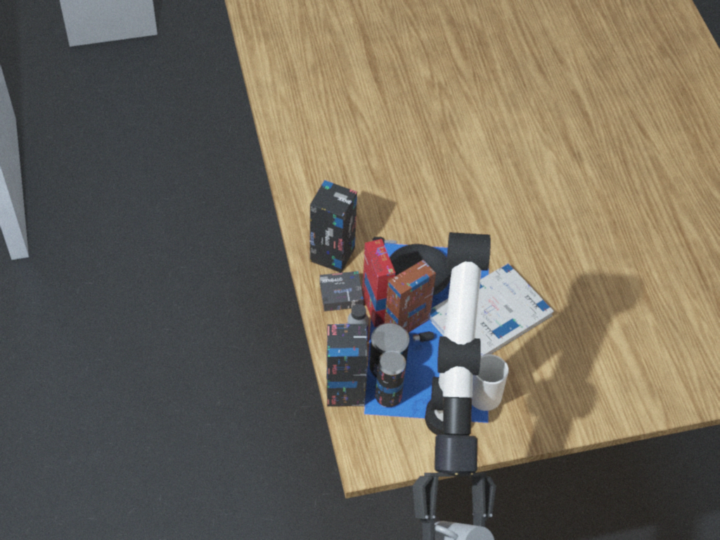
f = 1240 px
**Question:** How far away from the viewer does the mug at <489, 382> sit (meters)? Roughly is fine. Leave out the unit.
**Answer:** 2.4

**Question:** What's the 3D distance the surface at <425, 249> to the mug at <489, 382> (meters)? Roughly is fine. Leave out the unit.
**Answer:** 0.4

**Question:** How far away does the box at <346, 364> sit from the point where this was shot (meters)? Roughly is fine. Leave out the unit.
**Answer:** 2.3

